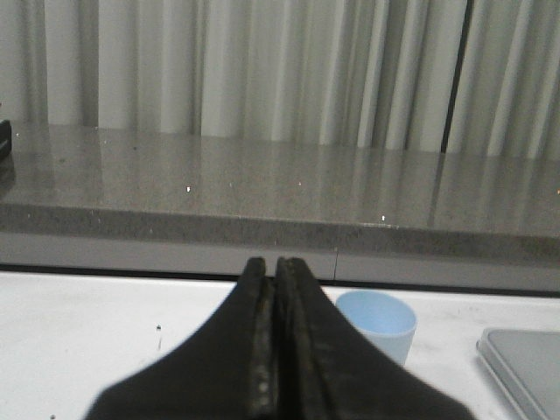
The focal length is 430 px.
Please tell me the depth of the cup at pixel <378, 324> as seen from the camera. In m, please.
About 0.429 m.
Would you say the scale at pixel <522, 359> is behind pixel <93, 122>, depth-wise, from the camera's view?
No.
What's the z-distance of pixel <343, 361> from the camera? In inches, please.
About 2.8 in.
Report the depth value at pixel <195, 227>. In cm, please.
About 57.9 cm.
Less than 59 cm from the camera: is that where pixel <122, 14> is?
No.
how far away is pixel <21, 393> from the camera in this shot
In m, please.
About 0.375 m.
